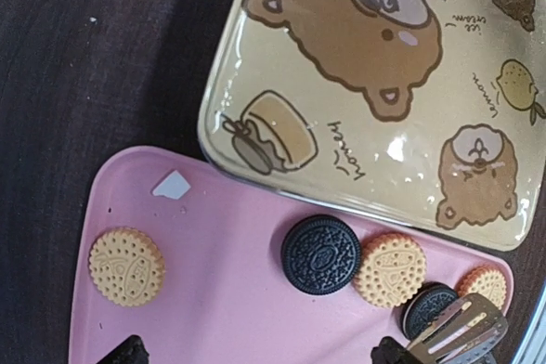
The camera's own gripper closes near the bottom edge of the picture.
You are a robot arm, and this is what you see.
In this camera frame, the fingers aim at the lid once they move up.
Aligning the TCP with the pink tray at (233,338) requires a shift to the left.
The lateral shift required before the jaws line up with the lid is 5 cm to the right.
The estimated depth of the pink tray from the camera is 19 cm.
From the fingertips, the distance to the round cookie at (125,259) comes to 11 cm.
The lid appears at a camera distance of 12 cm.
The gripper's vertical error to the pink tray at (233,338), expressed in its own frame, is 7 cm down.
